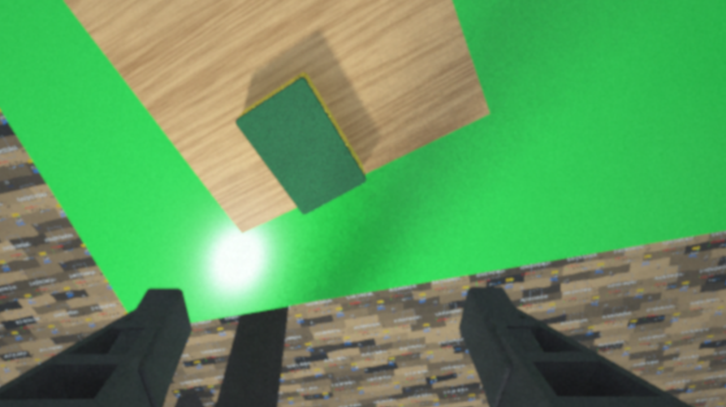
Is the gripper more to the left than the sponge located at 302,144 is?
No
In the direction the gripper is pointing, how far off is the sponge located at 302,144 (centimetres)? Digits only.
21.3
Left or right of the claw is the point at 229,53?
left
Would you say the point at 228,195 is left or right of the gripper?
left
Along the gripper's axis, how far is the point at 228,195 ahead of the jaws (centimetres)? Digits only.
24.4
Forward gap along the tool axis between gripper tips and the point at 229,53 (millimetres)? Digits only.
247
